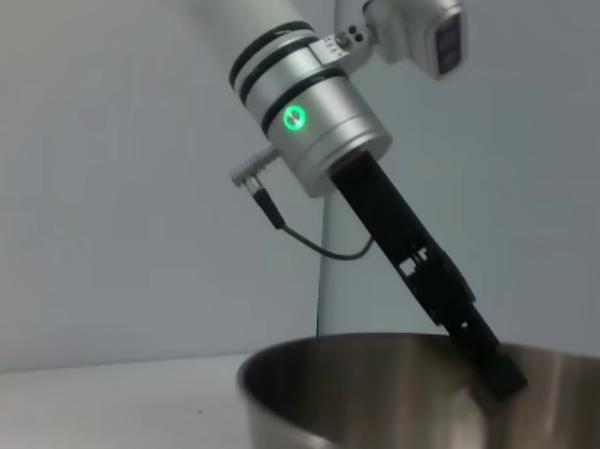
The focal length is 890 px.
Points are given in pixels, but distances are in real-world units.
est. distance point column 58, row 6 to point column 392, row 386: 52 cm
point column 376, row 367 to point column 131, row 175 dist: 46 cm
more distant: point column 376, row 367 or point column 112, row 127: Point column 112, row 127
d(point column 112, row 127, point column 401, row 348): 47 cm
closer one (point column 401, row 348, point column 131, row 175): Point column 401, row 348
point column 392, row 386/point column 58, row 6 farther from lens: Point column 58, row 6
